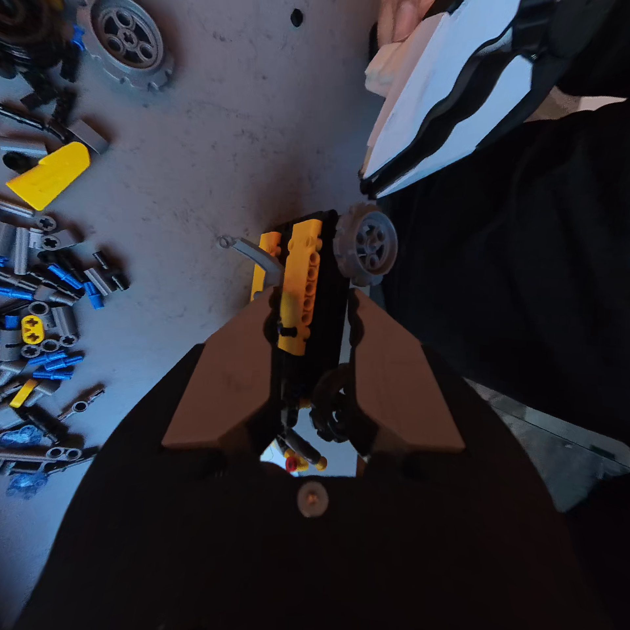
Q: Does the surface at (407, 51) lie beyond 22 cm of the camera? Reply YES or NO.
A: NO
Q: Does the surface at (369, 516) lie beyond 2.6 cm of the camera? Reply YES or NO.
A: YES
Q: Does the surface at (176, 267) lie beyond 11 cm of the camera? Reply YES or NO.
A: YES
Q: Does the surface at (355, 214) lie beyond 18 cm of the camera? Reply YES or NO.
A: NO
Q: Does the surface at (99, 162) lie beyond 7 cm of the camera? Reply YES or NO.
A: YES
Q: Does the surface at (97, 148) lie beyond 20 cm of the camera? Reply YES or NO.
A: NO
